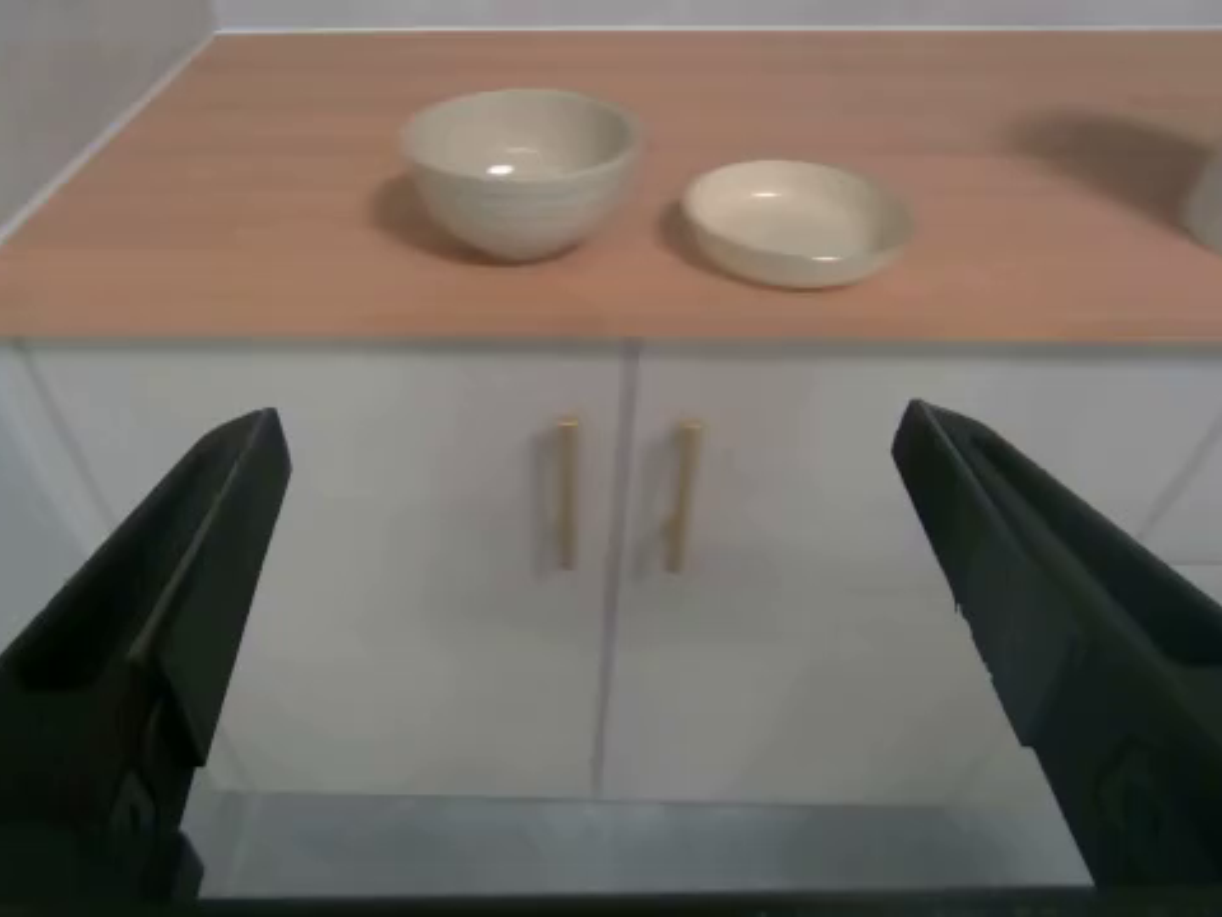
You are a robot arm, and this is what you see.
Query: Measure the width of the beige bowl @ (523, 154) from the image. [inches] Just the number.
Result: 4.8
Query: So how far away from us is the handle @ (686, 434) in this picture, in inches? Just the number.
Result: 21.6
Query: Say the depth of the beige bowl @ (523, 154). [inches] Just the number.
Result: 22.0
